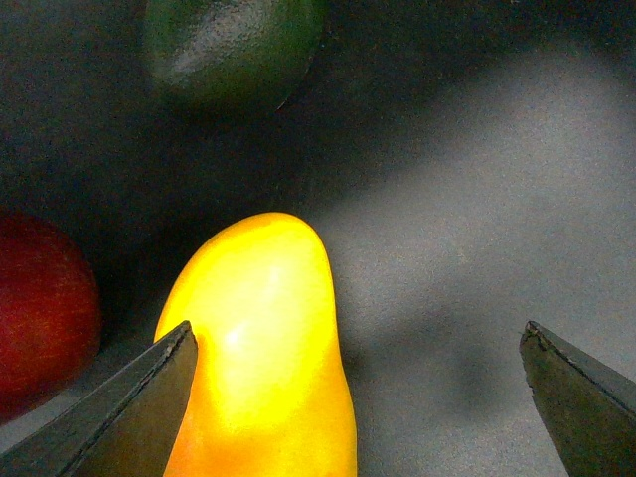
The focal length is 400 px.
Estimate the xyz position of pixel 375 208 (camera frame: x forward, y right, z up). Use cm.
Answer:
(15.6, 2.2, 1.4)

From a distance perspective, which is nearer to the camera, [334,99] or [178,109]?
[178,109]

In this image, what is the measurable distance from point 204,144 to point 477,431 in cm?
15.3

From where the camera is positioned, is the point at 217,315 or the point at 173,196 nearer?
the point at 217,315

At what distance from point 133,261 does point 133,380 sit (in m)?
0.093

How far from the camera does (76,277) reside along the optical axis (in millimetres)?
130

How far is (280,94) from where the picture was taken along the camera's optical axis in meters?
0.142

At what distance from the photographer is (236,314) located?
10.5 centimetres

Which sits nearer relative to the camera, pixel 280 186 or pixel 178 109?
pixel 178 109

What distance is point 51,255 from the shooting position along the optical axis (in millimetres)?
125

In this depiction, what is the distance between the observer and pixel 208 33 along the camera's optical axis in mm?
122

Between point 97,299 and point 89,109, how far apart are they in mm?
87

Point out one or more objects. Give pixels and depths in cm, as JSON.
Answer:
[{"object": "mango", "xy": [262, 349], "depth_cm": 10.3}]

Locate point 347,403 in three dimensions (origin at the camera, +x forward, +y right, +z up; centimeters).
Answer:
(11.4, 0.8, -4.6)

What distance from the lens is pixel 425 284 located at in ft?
0.491

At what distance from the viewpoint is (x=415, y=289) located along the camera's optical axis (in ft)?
0.491

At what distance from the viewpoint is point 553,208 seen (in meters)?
0.150

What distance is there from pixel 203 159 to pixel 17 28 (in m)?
0.113
